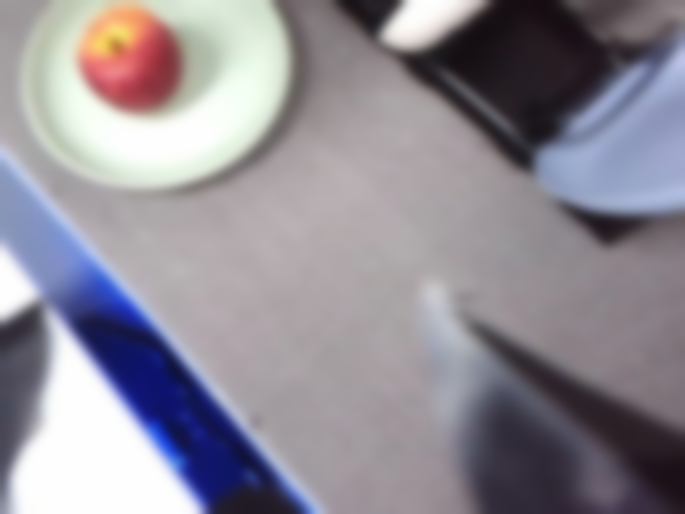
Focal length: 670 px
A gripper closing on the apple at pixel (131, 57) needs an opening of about 74mm.
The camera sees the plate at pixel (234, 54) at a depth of 527mm.
